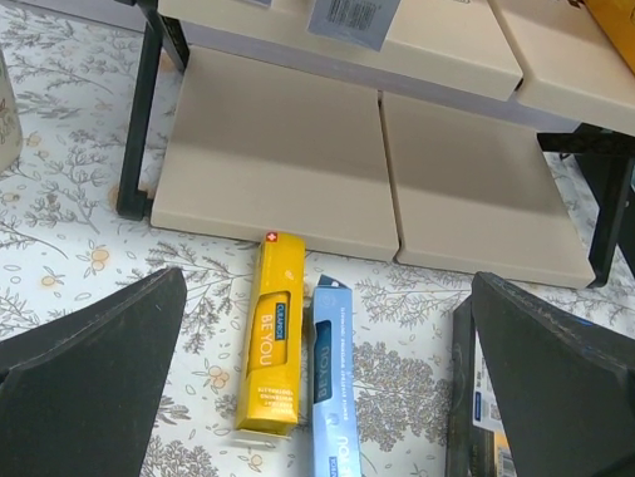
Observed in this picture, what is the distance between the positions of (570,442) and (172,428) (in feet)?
1.044

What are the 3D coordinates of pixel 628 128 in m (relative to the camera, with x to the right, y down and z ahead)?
(0.226, -0.080, 0.345)

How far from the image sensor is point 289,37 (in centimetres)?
28.3

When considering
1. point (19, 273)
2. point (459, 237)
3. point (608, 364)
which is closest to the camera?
point (608, 364)

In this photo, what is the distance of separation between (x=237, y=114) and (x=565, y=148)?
40.6cm

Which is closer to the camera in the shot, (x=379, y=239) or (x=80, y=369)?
(x=80, y=369)

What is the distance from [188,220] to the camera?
1.409 feet

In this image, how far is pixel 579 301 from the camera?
1.768ft

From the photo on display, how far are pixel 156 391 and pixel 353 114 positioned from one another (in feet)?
1.584

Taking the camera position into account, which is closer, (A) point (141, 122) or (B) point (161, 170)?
(A) point (141, 122)

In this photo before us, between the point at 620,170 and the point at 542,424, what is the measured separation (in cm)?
52.7

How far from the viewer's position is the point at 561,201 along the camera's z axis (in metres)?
0.590

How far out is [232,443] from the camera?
1.178ft

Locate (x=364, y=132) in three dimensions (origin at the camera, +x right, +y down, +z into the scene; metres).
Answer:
(0.054, -0.121, 0.557)

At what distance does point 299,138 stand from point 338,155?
0.045m

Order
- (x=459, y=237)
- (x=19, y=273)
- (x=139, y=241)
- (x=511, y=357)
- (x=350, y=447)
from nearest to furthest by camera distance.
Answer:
(x=511, y=357)
(x=350, y=447)
(x=19, y=273)
(x=139, y=241)
(x=459, y=237)

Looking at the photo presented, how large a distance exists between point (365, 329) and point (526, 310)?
340mm

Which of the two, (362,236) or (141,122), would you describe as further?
(362,236)

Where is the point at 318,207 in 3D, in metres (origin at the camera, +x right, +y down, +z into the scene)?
(0.001, -0.030, 0.475)

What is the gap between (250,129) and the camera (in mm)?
506

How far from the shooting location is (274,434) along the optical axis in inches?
14.32

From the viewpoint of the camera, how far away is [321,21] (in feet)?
0.847

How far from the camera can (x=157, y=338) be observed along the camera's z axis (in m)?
0.130
